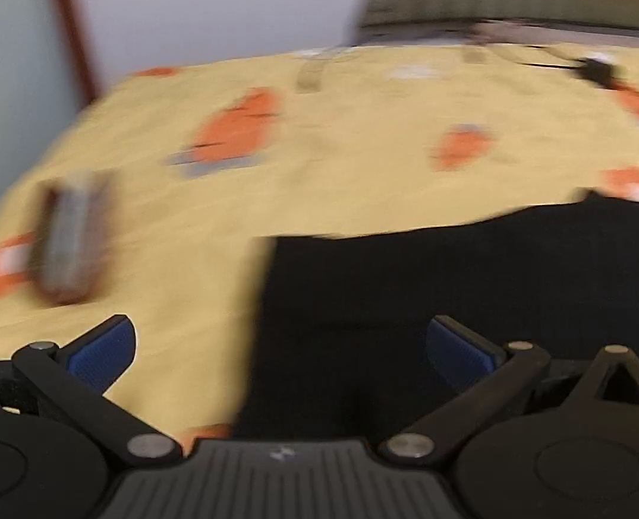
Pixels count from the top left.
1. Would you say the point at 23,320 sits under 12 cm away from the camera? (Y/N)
N
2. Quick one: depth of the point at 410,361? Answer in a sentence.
The distance from the camera to the point at 410,361 is 23.7 cm.
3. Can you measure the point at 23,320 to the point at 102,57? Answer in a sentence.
Taking depth into account, the point at 23,320 and the point at 102,57 are 104.5 cm apart.
